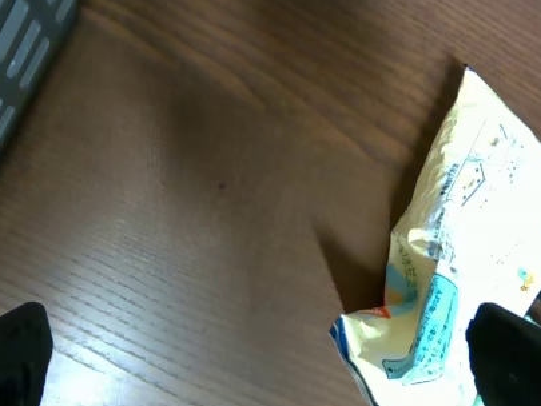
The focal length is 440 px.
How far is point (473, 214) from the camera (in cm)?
24.4
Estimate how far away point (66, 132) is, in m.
0.254
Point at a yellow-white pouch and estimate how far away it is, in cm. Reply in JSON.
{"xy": [500, 210], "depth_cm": 24.9}
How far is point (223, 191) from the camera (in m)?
0.267
